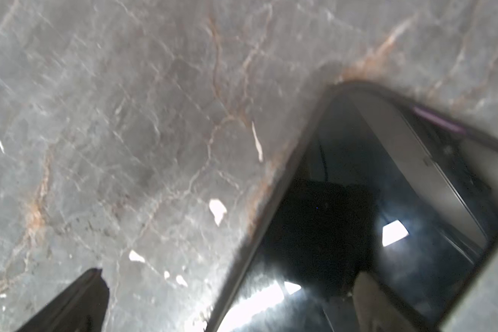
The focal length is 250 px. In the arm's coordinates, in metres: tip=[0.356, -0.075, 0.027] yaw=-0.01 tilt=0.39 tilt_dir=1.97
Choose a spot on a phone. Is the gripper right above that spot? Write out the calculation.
Phone: at (401, 196)
Spot straight below the gripper: (240, 253)
Gap right in the image ≈ 0.060 m
Gap up in the image ≈ 0.031 m
Image right, in the arm's axes = (cos(yaw), sin(yaw)) = (cos(-0.01), sin(-0.01)) = (1.000, -0.010)
Image up, in the arm's axes = (-sin(yaw), cos(yaw)) = (0.010, 1.000)
Move = gap right × image right + gap up × image up = 0.060 × (1.000, -0.010) + 0.031 × (0.010, 1.000) = (0.060, 0.030) m
Target = tip + move = (0.356, -0.075) + (0.060, 0.030) = (0.416, -0.045) m
Distance to move = √(0.060² + 0.030²) = 0.067 m
Lined up (within 0.02 m)? 0.067 ≥ 0.02, so no
